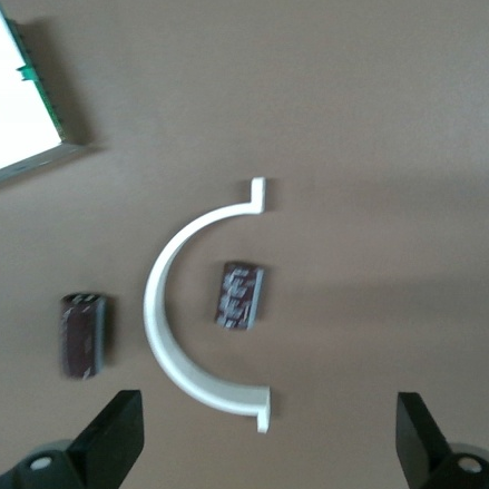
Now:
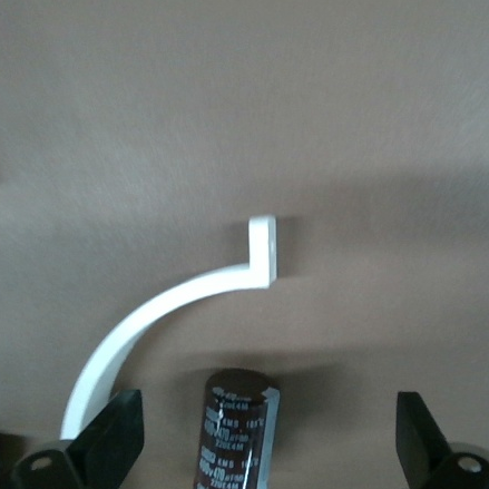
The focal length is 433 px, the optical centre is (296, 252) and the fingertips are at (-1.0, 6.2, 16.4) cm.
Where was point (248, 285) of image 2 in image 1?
[249, 212]
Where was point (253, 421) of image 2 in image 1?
[249, 281]
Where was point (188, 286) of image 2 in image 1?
[218, 211]
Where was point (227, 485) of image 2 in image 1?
[234, 314]
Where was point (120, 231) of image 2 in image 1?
[177, 182]
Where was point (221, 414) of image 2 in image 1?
[232, 278]
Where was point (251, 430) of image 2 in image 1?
[248, 286]
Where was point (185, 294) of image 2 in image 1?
[216, 215]
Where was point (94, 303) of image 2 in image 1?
[161, 222]
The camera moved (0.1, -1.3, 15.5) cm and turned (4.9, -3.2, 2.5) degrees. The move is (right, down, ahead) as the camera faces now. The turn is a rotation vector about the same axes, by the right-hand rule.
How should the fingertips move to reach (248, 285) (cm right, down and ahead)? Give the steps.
In image 1: (249, 212)
Lens distortion: small
Corrected for the turn = (249, 212) rotated by (-4.9, 3.2, -2.5) degrees = (273, 251)
Shift in y = 251 - 285 = -34 px
Pixels from centre = 251 - 252 = -1 px
Depth = (focal length * move down - pixels from centre * move ahead) / shift = (433 * (-1.3) - (-1) * 15.5) / (-34) = (-562.9 - (-15.5)) / (-34) = -547.4 / (-34) = 16.1 cm
Right of the camera = (x - centre x) * depth / focal length = (248 - 296) * 16.1 / 433 = -1.8 cm
Down from the camera = (y - centre y) * depth / focal length = (285 - 252) * 16.1 / 433 = 1.2 cm
Offset = (right, down, depth) - fingertips = (-1.8, 1.2, 16.1) - (-1.0, 6.2, 16.4) = (-0.8, -5.0, -0.3) cm
If I closed now, would that point be between the fingertips? no
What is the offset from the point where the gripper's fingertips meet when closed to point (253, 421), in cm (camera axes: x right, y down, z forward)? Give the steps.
In image 1: (249, 281)
Lens distortion: small
Corrected for the turn = (249, 281) rotated by (-4.9, 3.2, -2.5) degrees = (275, 320)
Shift in y = 320 - 421 = -101 px
Pixels from centre = 320 - 252 = 68 px
Depth = (focal length * move down - pixels from centre * move ahead) / shift = (433 * (-1.3) - 68 * 15.5) / (-101) = (-562.9 - 1054) / (-101) = -1616.9 / (-101) = 16.0 cm
Right of the camera = (x - centre x) * depth / focal length = (253 - 296) * 16.0 / 433 = -1.6 cm
Down from the camera = (y - centre y) * depth / focal length = (421 - 252) * 16.0 / 433 = 6.2 cm
Offset = (right, down, depth) - fingertips = (-1.6, 6.2, 16.0) - (-1.0, 6.2, 16.4) = (-0.6, 0.0, -0.4) cm
If I closed now, would that point be between the fingertips? yes
